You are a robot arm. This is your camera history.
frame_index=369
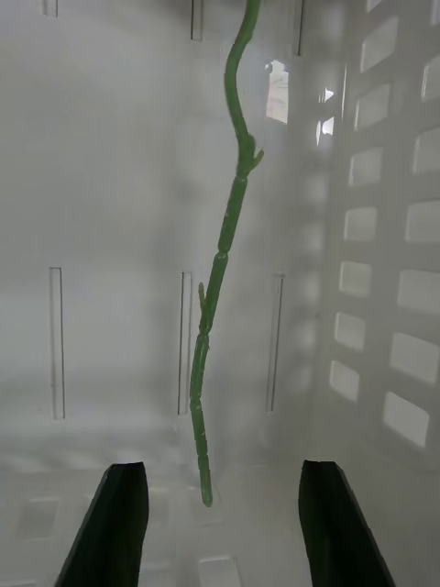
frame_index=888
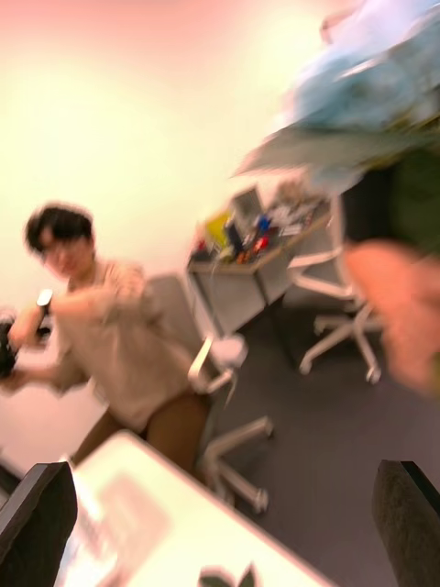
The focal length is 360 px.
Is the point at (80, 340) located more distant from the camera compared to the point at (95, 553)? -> Yes.
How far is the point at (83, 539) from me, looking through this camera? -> Approximately 72.1 cm.
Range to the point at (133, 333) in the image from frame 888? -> Approximately 102.8 cm.
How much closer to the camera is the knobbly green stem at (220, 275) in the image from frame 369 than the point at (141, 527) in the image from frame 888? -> 51.7 cm.
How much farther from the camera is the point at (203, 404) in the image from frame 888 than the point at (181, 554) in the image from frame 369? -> 96.3 cm.
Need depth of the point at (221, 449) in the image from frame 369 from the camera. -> Approximately 19.6 cm.
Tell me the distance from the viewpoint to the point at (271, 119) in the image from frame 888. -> Approximately 215.6 cm.
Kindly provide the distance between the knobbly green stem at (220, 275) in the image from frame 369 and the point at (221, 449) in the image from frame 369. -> Approximately 9.5 cm.
